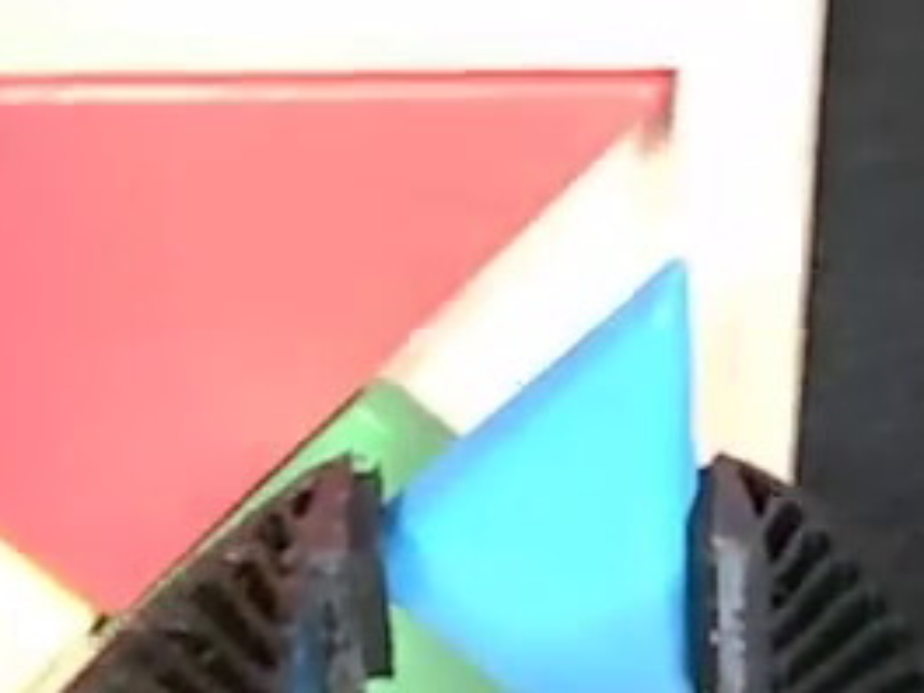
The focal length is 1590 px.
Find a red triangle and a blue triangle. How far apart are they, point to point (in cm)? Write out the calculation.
Red triangle: pixel (85, 295), depth: about 13.0 cm
Blue triangle: pixel (537, 547), depth: about 11.9 cm
Offset in the image plane: about 4.2 cm
Depth offset = 13.0 - 11.9 = 1.1 cm
Total distance = sqrt(offset in the image plane^2 + depth offset^2) = sqrt(4.2^2 + 1.1^2) = 4.3 cm
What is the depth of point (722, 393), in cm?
14.0
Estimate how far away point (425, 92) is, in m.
0.12
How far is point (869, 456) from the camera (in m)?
0.15
